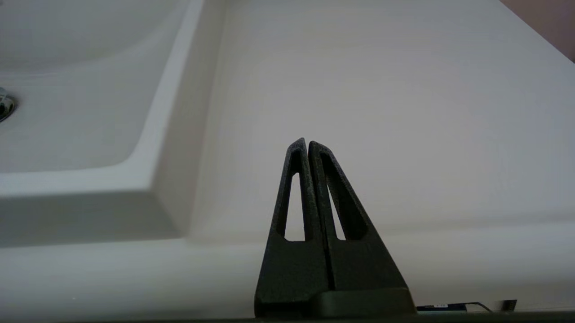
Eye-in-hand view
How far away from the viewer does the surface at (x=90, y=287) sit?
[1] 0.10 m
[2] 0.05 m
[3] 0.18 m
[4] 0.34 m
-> 3
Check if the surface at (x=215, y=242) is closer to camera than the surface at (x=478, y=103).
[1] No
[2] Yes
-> 2
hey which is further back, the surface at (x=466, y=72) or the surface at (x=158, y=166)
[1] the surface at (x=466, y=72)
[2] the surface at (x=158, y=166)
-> 1
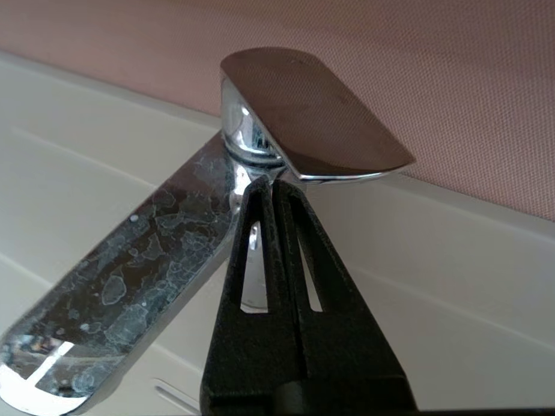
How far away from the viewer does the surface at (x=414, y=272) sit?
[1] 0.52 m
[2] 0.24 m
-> 2
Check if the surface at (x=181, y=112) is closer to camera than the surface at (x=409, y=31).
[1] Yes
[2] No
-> 2
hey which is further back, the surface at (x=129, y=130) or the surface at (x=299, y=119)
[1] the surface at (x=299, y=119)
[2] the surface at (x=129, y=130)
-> 2
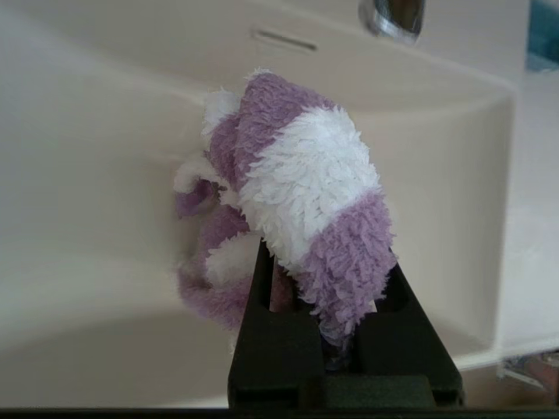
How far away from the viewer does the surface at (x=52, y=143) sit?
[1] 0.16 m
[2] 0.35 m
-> 2
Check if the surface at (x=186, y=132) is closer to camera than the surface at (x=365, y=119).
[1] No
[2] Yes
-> 2
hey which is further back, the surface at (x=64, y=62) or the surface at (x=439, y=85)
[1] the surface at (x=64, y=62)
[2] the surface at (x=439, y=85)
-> 2
